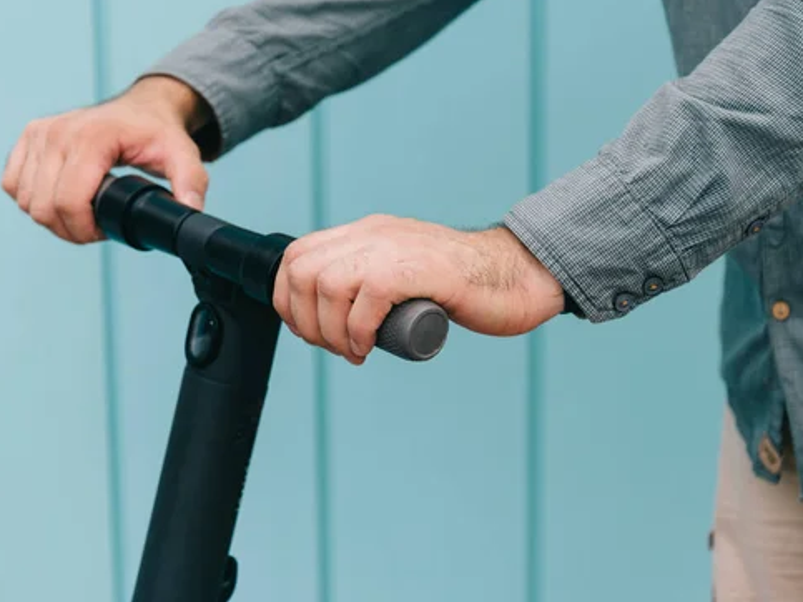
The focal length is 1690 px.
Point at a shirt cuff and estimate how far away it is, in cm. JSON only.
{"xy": [597, 241], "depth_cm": 106.2}
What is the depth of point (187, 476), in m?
1.167
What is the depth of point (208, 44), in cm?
136.4
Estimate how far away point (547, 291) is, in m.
1.065
